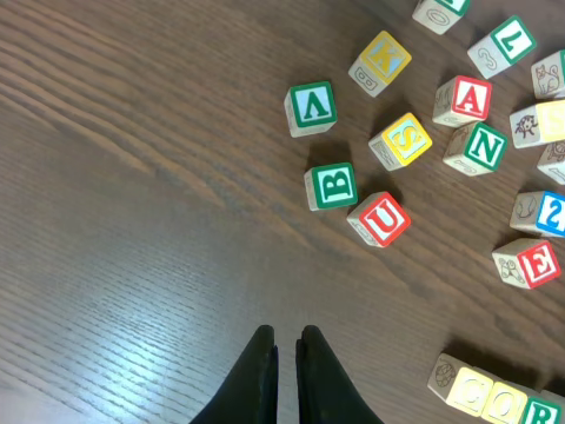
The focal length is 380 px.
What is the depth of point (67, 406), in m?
0.277
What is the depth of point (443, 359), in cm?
30.6
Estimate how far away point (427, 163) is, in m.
0.315
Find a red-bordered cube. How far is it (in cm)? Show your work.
Pixel: (379, 219)
Edge pixels: (362, 236), (397, 203)
Apparent size = √((397 − 362)² + (236 − 203)²) = 48 px
Physical size ≈ 3.5 cm
Depth = focal length × physical size / apparent size = 380 × 3.5 / 48 = 27.7 cm
